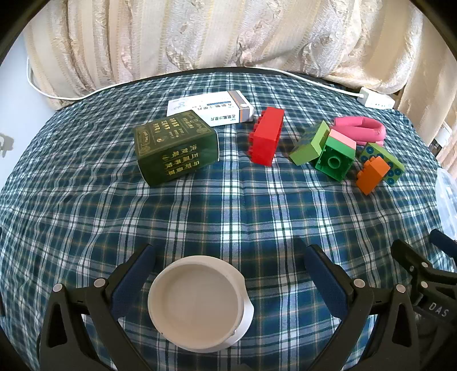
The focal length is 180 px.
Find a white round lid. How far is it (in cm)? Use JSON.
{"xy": [197, 304], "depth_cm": 7.8}
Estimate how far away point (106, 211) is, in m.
0.13
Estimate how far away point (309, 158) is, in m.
0.15
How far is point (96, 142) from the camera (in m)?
0.19
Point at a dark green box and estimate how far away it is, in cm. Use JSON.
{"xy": [174, 147], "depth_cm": 12.2}
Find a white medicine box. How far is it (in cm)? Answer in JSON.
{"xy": [211, 108], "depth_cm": 18.5}
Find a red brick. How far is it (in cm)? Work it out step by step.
Position in the image: (267, 140)
Edge pixels: (251, 132), (279, 139)
Span in the image = √((279 − 251)² + (139 − 132)²) = 29 px
True span ≈ 2.4 cm
Depth = focal length × true span ÷ span in the image = 180 × 2.4 ÷ 29 = 14.9 cm
